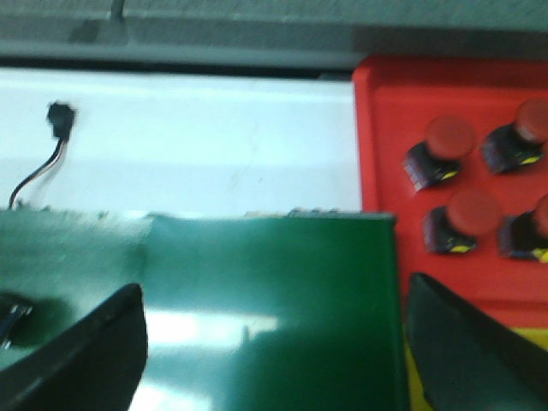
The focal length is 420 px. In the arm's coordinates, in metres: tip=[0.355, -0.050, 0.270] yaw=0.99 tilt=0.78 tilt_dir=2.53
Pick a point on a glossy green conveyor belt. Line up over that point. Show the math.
Glossy green conveyor belt: pixel (214, 330)
Going straight down, the gripper lands at: (275, 353)
Offset right in the image ≈ -0.040 m
Offset up in the image ≈ 0.016 m
Image right, in the arm's axes = (cos(yaw), sin(yaw)) = (cos(0.99), sin(0.99)) = (0.549, 0.836)
Image up, in the arm's axes = (-sin(yaw), cos(yaw)) = (-0.836, 0.549)
Move = offset right × image right + offset up × image up = -0.040 × (0.549, 0.836) + 0.016 × (-0.836, 0.549) = (-0.035, -0.025) m
Target = tip + move = (0.355, -0.050) + (-0.035, -0.025) = (0.320, -0.075) m
Distance to move = √((-0.035)² + (-0.025)²) = 0.043 m
Lined up already (within 0.02 m)? 0.043 ≥ 0.02, so no
